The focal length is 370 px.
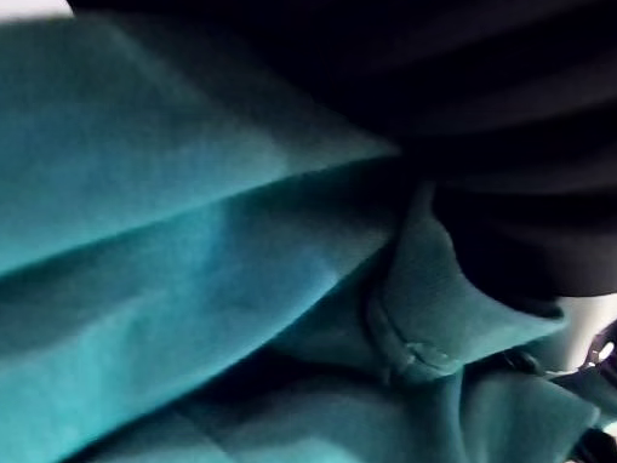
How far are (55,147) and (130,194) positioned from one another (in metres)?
0.01

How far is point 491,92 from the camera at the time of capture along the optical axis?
3.15 inches

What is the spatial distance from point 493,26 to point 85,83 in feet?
0.26

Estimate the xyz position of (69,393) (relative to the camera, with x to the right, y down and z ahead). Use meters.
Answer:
(-0.050, 0.034, 0.077)

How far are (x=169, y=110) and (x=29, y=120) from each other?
0.073 ft

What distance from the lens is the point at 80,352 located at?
76 millimetres

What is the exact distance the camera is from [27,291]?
0.07 meters

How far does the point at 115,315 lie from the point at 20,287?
1.7 centimetres

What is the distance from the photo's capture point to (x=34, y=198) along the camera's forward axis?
0.06 meters

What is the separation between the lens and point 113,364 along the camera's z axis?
83 mm

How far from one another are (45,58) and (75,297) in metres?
0.04

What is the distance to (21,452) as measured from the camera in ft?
0.22

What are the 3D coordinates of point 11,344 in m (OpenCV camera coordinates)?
(-0.052, 0.020, 0.066)

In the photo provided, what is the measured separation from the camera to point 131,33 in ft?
0.25

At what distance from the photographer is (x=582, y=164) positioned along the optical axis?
0.09m

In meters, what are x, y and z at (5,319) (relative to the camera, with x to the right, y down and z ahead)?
(-0.052, 0.015, 0.064)

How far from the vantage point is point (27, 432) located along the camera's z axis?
0.224ft
